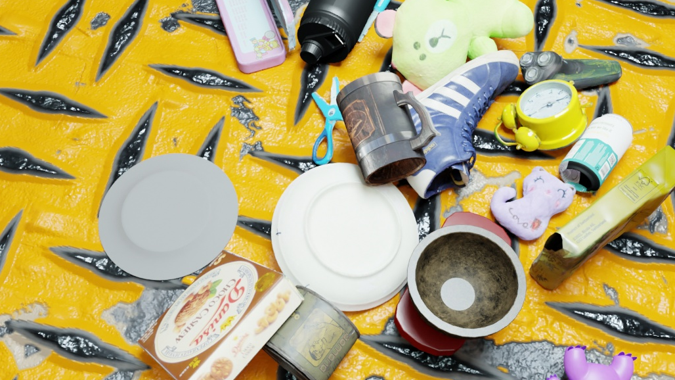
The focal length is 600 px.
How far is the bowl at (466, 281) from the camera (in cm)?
64.2
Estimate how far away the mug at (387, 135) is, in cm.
68.9
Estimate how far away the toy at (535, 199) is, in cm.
74.5
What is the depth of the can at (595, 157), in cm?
76.2
